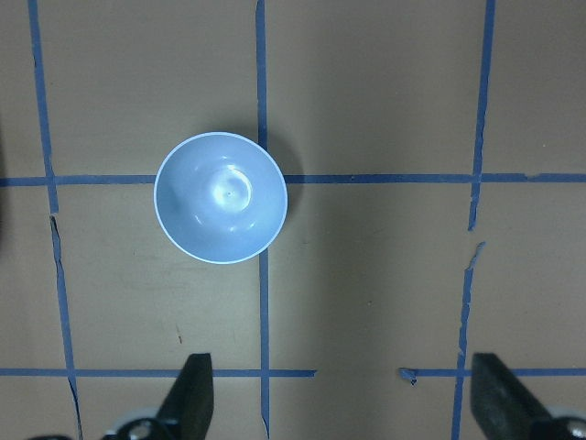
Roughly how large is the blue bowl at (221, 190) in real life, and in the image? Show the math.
True size: about 13.5 cm
Edge pixels: (154, 198), (287, 198)
Size in the image = 287 - 154 = 133 px
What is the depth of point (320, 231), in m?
0.496
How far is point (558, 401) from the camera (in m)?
0.532
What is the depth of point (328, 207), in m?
0.490
